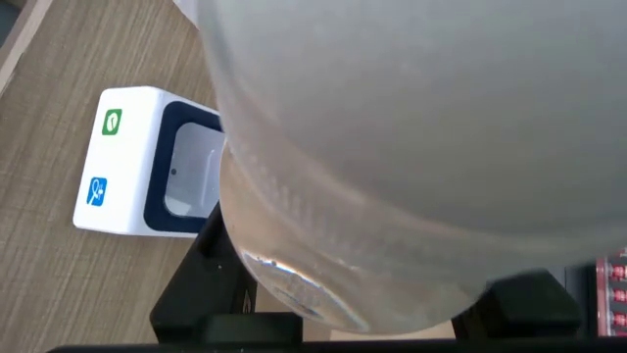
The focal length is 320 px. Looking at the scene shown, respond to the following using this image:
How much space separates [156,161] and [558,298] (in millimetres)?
191

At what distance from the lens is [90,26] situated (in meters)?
0.204

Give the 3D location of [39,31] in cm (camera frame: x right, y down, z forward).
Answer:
(-15.8, -8.2, 18.3)

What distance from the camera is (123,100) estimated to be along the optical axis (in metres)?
0.194

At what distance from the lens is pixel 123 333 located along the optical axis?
0.231 metres

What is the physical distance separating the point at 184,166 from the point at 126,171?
33mm

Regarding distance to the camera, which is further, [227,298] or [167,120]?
[167,120]

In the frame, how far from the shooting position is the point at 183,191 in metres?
0.202

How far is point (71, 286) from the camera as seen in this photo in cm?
20.2

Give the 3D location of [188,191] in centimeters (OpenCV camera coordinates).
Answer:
(-8.0, 1.1, 20.5)

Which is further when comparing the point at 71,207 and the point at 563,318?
the point at 71,207

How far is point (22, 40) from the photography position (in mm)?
177

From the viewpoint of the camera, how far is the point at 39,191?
186 millimetres

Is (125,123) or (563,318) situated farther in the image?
(125,123)

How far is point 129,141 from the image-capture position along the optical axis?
18.5cm

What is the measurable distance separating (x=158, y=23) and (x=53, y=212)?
0.498ft

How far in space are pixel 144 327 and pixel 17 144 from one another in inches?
5.99

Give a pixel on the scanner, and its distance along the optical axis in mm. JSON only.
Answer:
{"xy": [146, 167], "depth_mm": 183}
